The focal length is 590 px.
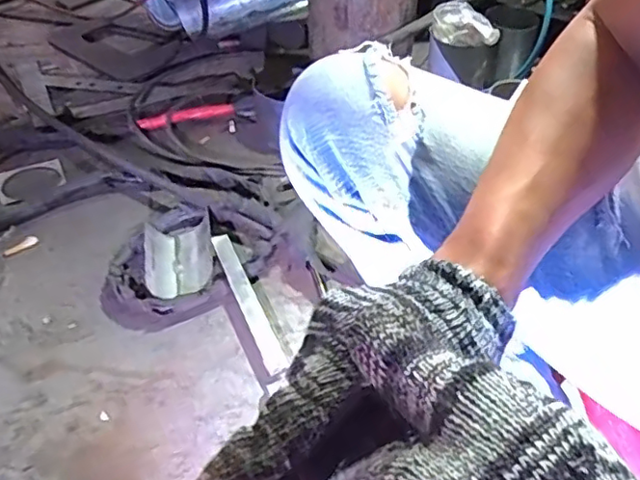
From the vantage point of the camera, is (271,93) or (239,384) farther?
(271,93)

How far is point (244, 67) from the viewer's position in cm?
137.6

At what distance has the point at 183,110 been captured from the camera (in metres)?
1.212

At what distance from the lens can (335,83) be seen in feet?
1.484

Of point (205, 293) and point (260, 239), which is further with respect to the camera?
point (260, 239)

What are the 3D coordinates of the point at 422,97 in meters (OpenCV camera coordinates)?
(0.079, -0.109, 0.444)

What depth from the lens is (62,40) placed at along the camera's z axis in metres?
1.523

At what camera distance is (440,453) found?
0.606 feet

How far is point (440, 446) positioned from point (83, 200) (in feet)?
3.200

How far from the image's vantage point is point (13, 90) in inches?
53.18

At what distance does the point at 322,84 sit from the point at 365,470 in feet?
1.053

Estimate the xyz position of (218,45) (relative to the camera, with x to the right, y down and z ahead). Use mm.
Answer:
(-233, -456, 1422)

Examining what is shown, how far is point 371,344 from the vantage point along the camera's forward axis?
0.236 m

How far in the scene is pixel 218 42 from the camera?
4.653 feet

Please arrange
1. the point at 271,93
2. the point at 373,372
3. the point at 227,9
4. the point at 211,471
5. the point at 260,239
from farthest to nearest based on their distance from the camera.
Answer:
the point at 227,9
the point at 271,93
the point at 260,239
the point at 211,471
the point at 373,372

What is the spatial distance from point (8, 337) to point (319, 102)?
0.637 m

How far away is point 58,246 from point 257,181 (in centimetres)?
32.2

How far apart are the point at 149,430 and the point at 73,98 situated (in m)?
0.814

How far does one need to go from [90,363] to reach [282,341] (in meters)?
0.247

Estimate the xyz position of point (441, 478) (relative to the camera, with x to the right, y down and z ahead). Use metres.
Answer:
(0.037, 0.072, 0.178)

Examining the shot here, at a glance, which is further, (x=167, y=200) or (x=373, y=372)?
(x=167, y=200)

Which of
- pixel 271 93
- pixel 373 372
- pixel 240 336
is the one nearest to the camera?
pixel 373 372

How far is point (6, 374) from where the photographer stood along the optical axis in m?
0.819
